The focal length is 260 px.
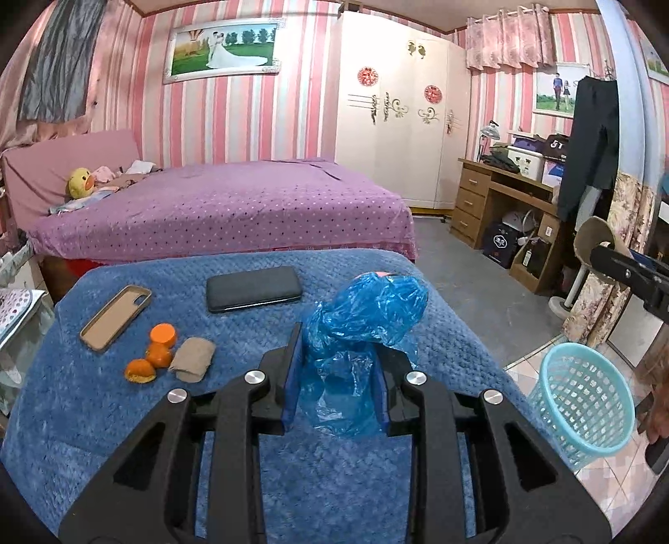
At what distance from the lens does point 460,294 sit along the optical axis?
136.5cm

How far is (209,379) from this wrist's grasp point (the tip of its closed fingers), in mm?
209

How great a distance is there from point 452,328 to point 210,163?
2.890 metres

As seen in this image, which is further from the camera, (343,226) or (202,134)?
(202,134)

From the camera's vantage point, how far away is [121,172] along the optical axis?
1758 mm

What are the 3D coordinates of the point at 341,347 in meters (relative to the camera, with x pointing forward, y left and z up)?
(0.101, -0.003, -0.033)

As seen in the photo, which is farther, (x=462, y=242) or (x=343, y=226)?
(x=462, y=242)

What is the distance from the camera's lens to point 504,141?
6.361 ft

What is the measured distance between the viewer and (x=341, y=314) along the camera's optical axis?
0.332ft

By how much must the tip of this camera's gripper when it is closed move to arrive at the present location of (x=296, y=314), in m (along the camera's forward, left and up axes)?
(0.233, 0.053, -0.034)

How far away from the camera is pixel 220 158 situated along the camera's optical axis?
2475 mm

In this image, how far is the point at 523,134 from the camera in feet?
4.956

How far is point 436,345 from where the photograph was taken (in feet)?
1.049

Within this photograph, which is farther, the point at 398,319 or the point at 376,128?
the point at 376,128

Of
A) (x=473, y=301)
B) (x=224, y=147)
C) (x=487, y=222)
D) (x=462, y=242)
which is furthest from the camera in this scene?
(x=224, y=147)

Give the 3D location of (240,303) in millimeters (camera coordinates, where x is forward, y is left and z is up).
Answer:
(362, 138, -54)

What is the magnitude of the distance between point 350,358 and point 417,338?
0.260 metres

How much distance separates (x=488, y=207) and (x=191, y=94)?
10.296 ft

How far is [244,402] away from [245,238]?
98.6cm

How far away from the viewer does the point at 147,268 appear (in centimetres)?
41.0

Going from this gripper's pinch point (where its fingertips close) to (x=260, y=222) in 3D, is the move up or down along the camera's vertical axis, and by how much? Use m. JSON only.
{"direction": "up", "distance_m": 0.205}

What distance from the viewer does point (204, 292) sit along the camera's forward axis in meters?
0.385

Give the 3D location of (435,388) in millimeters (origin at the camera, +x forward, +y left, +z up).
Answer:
(69, -31, -37)

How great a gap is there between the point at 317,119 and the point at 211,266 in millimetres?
2677

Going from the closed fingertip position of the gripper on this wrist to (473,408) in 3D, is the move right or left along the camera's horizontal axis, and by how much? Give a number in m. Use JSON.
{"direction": "right", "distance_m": 0.044}

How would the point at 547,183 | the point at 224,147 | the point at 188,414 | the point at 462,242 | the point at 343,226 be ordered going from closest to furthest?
the point at 188,414 < the point at 343,226 < the point at 547,183 < the point at 462,242 < the point at 224,147

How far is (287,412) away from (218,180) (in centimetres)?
158.7
